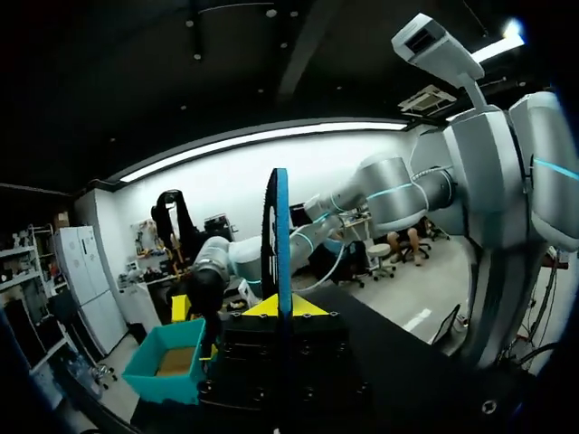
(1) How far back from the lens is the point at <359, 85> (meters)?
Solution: roughly 2.904 m
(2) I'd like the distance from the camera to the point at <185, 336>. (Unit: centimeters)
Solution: roughly 65.8 cm
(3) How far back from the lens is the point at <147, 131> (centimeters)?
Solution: roughly 234.2 cm
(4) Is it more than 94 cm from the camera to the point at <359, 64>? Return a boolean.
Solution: true
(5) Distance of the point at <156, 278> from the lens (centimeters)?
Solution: roughly 241.5 cm
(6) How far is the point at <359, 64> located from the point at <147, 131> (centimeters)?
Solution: roughly 373.0 cm
